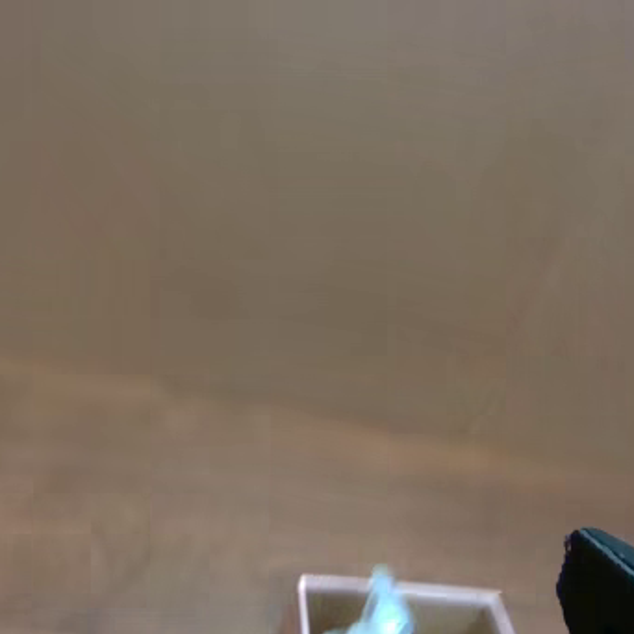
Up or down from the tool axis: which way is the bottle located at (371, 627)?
down

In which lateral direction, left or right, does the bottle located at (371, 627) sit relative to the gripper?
right

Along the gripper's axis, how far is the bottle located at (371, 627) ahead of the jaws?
9.0 inches

